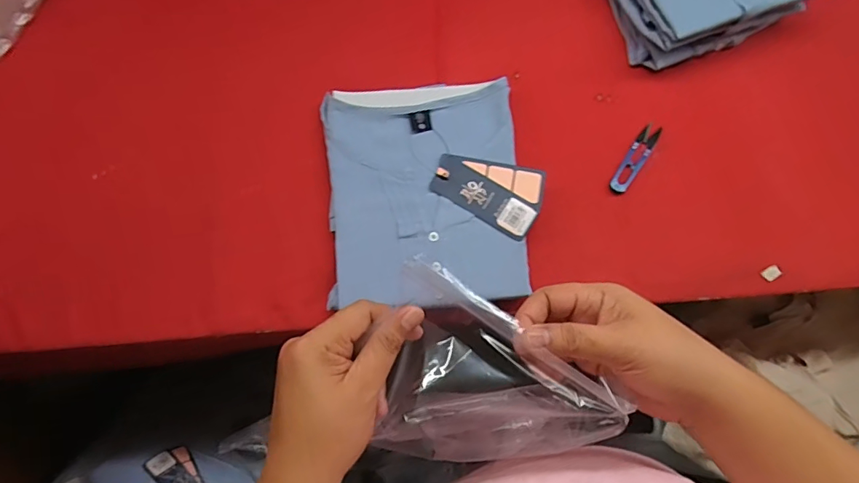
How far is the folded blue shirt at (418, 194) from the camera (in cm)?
55.5
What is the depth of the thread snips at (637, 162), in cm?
58.1
